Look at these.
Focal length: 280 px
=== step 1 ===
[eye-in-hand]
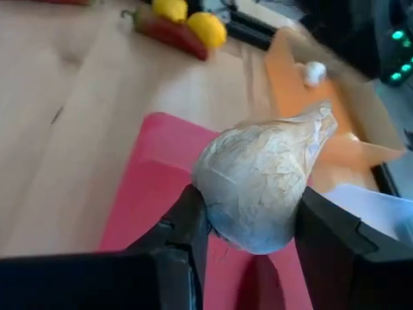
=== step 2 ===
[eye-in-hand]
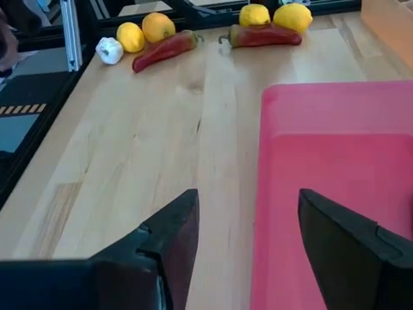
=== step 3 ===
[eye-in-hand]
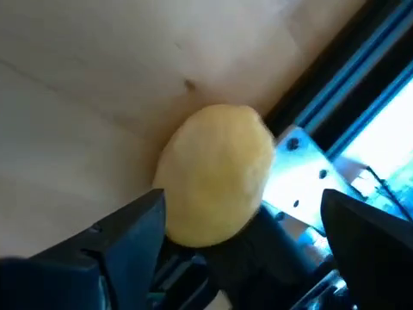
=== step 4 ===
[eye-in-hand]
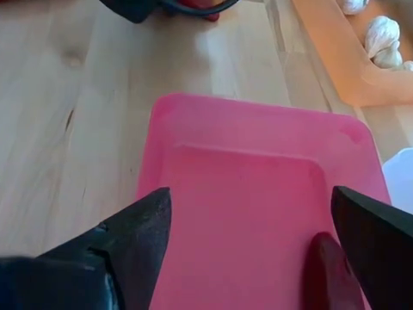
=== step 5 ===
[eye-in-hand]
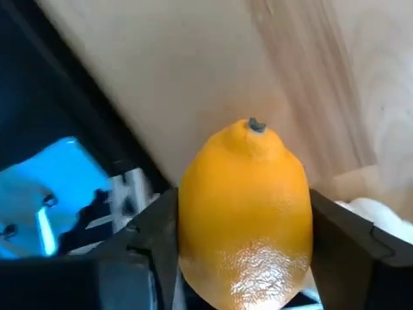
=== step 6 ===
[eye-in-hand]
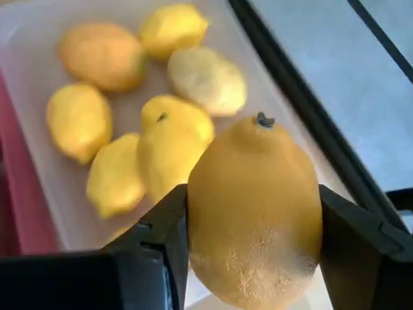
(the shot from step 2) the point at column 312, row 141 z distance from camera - 0.323 m
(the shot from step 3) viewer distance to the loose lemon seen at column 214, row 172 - 0.126 m
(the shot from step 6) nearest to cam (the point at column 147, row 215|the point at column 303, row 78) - the point at column 147, row 215
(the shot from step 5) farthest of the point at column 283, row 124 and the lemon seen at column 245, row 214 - the point at column 283, row 124
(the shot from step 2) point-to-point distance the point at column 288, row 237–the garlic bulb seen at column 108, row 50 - 0.443 m
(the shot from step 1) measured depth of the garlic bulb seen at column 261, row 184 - 0.090 m
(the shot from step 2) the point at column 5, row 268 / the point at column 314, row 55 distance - 0.486 m
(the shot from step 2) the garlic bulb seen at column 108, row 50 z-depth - 0.507 m
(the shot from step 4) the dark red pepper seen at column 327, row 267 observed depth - 0.213 m
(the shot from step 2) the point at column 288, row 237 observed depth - 0.254 m
